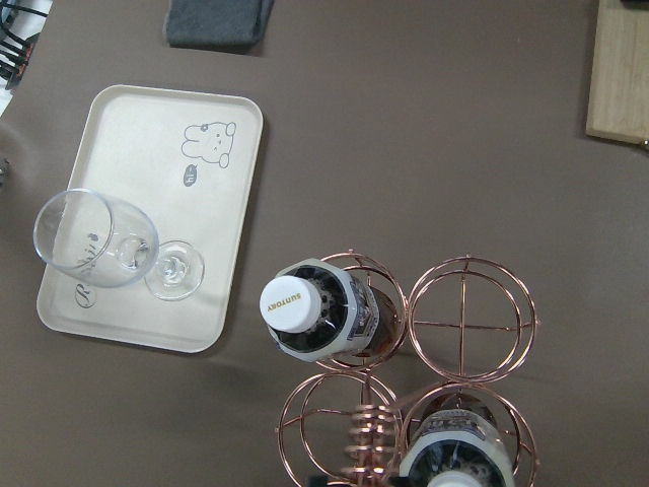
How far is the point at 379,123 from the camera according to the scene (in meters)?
0.565

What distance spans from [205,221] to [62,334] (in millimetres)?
207

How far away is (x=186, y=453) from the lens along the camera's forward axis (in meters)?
0.503

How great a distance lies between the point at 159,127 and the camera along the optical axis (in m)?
0.586

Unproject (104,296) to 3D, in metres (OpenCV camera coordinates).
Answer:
(-0.254, 0.058, 0.545)

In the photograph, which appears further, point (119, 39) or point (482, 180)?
point (119, 39)

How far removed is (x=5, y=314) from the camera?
21.71 inches

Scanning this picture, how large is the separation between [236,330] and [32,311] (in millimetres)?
244

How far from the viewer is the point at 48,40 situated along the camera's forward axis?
0.628 m

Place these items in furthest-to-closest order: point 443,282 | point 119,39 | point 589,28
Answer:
point 119,39, point 589,28, point 443,282

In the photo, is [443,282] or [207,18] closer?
[443,282]

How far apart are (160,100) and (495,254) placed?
44.4 cm

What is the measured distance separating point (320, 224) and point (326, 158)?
0.081 m

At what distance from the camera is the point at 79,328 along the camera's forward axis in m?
0.537

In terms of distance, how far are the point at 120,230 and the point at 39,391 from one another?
28.6 centimetres

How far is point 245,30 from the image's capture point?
587mm

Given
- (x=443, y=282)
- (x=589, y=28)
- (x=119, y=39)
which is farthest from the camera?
(x=119, y=39)

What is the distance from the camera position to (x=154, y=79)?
0.602 m

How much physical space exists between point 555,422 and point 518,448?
0.153 feet

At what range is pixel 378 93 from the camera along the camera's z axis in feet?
1.879

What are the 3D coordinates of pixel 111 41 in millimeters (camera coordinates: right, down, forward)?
(-282, -270, 619)

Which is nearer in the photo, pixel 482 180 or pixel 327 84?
pixel 482 180

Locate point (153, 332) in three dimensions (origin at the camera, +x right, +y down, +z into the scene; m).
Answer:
(-0.193, 0.097, 0.531)
